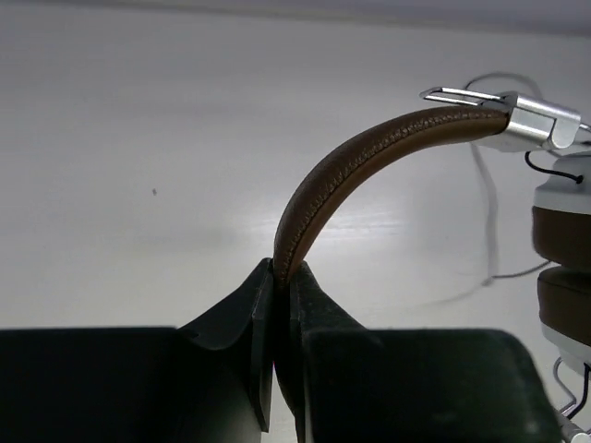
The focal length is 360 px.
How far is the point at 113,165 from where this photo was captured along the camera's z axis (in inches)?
16.49

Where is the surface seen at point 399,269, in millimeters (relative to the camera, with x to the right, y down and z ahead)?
(131, 56, 466)

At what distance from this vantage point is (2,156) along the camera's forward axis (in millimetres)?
395

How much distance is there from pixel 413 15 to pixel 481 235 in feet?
1.169

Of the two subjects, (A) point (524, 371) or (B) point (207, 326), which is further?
(B) point (207, 326)

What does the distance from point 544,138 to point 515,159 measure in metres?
0.493

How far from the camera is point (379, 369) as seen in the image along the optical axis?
0.105 ft

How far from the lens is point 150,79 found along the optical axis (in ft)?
1.486

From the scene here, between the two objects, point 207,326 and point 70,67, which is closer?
point 207,326

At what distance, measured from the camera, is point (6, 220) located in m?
0.382

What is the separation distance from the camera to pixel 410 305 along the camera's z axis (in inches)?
18.04

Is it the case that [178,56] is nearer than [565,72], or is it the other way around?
[178,56]

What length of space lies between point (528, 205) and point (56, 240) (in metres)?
0.626

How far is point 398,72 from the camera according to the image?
1.770 feet

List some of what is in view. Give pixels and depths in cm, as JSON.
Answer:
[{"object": "brown headband", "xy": [368, 158], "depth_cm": 11.6}]

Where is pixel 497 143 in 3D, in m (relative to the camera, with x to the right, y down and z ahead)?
(0.074, -0.031, 0.132)

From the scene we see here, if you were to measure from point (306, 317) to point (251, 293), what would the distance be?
0.080 feet

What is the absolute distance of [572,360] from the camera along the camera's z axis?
6.35 inches
